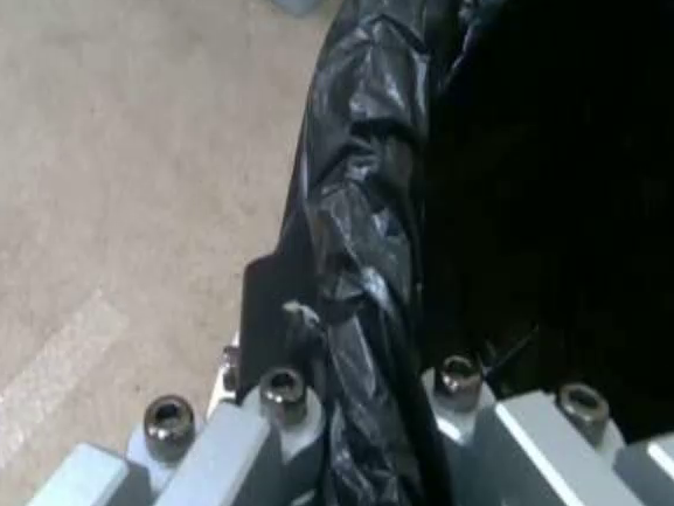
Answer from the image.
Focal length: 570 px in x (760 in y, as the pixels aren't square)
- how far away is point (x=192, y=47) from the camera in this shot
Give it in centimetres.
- 65.1cm
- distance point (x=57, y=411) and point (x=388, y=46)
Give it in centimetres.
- 43.0cm
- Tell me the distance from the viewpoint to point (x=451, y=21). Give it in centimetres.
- 13.2cm
